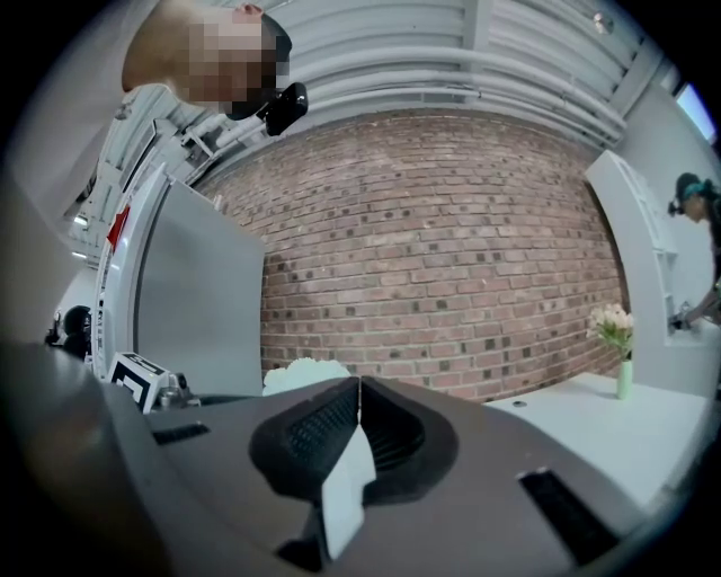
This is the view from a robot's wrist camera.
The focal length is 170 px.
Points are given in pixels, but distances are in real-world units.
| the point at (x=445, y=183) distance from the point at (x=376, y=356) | 858 millimetres |
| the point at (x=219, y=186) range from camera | 1103 millimetres |
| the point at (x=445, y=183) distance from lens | 706 millimetres |
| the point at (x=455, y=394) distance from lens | 549 millimetres |
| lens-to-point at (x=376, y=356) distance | 636 millimetres |
